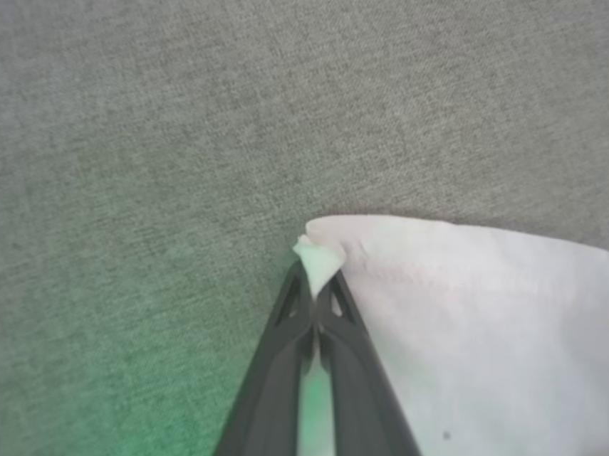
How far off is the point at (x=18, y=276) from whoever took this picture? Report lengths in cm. 10.9 centimeters
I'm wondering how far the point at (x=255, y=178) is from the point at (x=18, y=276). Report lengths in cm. 7.7 centimeters
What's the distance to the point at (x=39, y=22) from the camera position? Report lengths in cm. 11.4 centimeters
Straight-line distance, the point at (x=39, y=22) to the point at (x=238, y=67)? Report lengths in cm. 6.8 centimeters
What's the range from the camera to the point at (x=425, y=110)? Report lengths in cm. 11.6 centimeters
